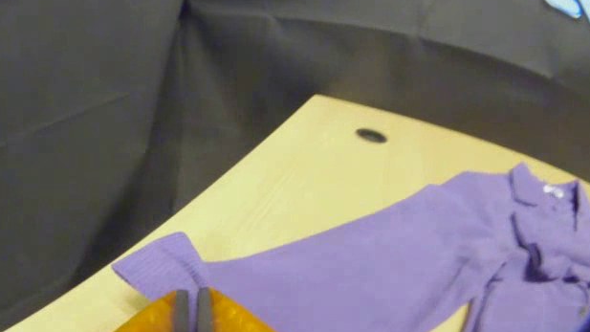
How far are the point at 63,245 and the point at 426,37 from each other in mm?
1062

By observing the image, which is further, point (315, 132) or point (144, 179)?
point (144, 179)

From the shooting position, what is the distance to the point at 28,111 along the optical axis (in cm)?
42.6

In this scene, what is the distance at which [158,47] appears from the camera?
2.365 ft

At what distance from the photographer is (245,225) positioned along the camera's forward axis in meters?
0.310

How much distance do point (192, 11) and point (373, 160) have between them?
2.493ft

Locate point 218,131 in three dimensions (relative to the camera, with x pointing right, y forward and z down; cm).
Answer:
(-25.4, 99.5, -13.2)

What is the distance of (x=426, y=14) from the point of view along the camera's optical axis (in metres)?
0.581

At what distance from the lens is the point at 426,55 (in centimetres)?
62.4

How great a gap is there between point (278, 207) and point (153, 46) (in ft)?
2.148

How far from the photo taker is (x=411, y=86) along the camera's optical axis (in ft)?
2.221

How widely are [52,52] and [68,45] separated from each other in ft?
0.144

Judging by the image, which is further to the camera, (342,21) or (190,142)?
(190,142)

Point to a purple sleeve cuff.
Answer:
(159, 262)

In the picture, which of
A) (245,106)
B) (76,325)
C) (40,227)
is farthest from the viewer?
(245,106)

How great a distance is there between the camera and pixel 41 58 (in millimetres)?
417

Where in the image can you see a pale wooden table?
[286,183]

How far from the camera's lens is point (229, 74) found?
0.878 m

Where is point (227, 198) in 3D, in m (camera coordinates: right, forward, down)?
(-0.077, 0.343, 0.043)
